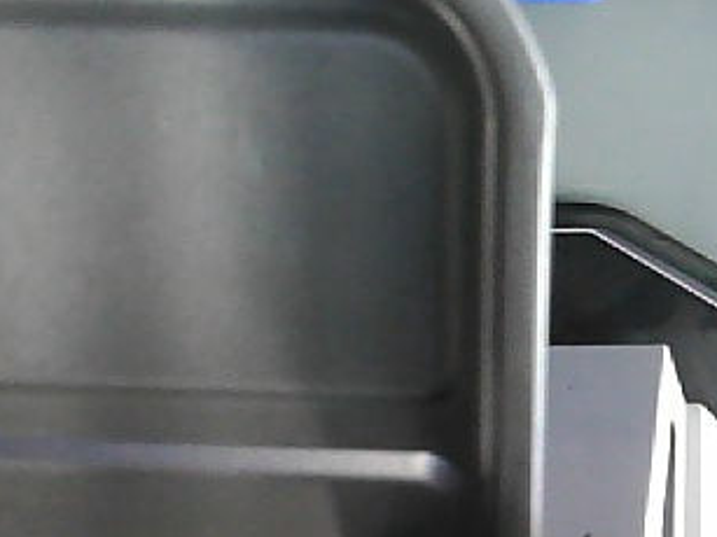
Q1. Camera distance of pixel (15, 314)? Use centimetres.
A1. 12.7 cm.

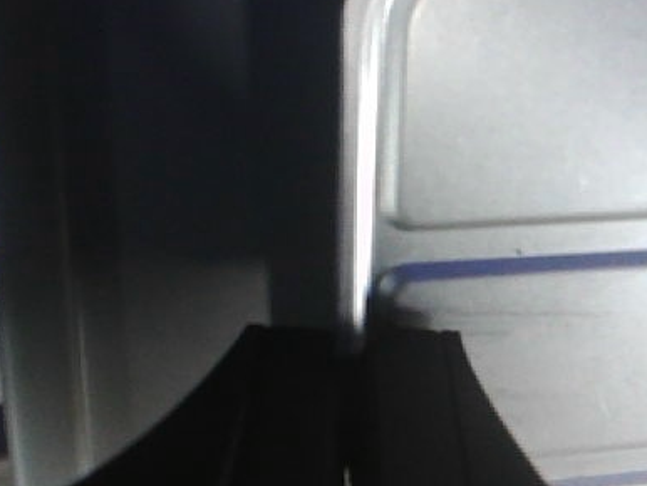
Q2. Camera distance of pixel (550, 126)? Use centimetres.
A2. 12.4 cm.

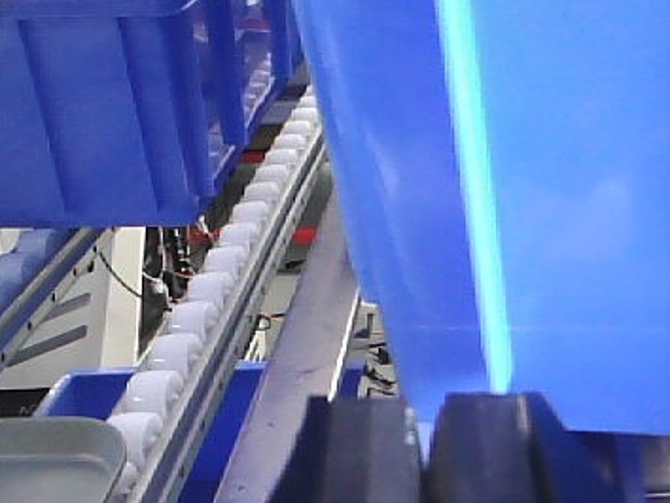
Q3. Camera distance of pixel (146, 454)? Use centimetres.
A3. 49.7 cm.

